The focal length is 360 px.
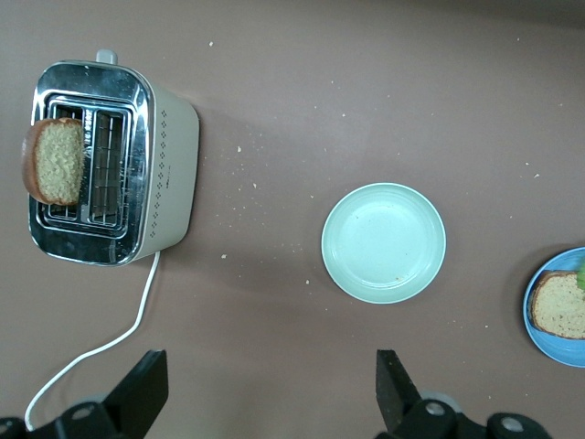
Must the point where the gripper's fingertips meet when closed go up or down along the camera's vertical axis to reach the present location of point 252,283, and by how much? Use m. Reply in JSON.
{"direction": "down", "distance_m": 0.041}

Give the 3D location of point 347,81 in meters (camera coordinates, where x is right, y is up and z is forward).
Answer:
(0.084, 0.228, 0.568)

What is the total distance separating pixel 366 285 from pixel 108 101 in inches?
18.03

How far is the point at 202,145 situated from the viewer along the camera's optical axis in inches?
23.48

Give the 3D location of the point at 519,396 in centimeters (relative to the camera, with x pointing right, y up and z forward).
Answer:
(38.5, -29.7, 60.3)

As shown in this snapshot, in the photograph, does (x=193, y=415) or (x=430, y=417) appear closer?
(x=430, y=417)

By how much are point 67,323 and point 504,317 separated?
77.9 cm

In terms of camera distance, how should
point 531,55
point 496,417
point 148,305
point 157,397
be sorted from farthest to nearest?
point 148,305 > point 531,55 > point 157,397 > point 496,417

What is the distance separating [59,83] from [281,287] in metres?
0.43

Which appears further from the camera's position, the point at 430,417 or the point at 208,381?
the point at 208,381

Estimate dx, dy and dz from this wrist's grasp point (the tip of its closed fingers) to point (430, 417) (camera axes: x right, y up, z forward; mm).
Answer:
(49, 7, -65)

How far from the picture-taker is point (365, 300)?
0.59 m

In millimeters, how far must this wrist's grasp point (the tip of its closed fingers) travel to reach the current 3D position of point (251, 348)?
498

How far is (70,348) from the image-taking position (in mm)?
659

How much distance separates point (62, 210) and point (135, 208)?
4.01 inches

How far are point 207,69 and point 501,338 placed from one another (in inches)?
26.26

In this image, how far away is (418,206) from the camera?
56.8 cm

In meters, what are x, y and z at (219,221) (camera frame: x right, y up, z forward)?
(-0.130, 0.003, 0.609)

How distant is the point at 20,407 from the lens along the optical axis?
68.2 cm

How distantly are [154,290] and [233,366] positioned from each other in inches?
7.79

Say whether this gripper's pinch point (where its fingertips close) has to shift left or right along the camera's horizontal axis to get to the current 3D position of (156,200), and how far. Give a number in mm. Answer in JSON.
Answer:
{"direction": "left", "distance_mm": 170}

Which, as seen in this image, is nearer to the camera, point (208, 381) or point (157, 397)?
point (157, 397)

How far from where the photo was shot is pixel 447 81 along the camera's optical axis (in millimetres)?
556

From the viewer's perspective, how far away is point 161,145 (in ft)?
1.48

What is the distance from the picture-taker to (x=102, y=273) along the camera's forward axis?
0.64m

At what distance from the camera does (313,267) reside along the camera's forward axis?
60.6 centimetres

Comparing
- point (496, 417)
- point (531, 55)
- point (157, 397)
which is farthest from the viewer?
point (531, 55)
